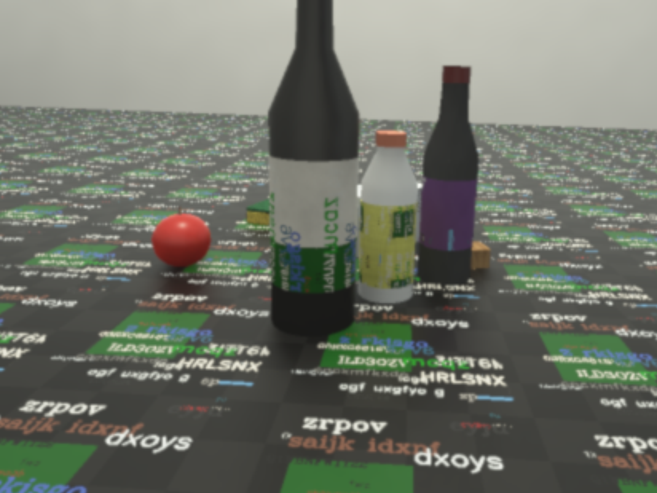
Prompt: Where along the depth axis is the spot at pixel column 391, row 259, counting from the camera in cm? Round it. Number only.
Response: 52

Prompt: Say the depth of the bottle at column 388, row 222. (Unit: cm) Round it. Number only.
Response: 51

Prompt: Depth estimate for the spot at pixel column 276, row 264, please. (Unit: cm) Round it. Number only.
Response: 46

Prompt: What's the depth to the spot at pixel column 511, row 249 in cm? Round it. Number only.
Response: 70

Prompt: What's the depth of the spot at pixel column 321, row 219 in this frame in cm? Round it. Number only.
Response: 44

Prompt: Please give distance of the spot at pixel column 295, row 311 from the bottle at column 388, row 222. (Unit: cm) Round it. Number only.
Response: 12

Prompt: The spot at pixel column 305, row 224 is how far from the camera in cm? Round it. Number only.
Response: 44

